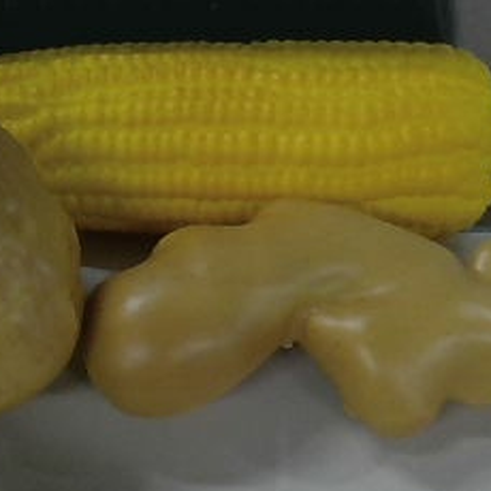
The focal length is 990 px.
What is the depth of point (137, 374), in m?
0.209
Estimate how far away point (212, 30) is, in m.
0.255
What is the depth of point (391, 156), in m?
0.231
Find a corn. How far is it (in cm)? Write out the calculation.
Pixel: (152, 137)
Endpoints: (273, 200), (274, 44)
Apparent size = √((274 − 273)² + (200 − 44)²) = 156 px
Physical size ≈ 3.9 cm
Distance = focal length × physical size / apparent size = 990 × 3.9 / 156 = 24.8 cm
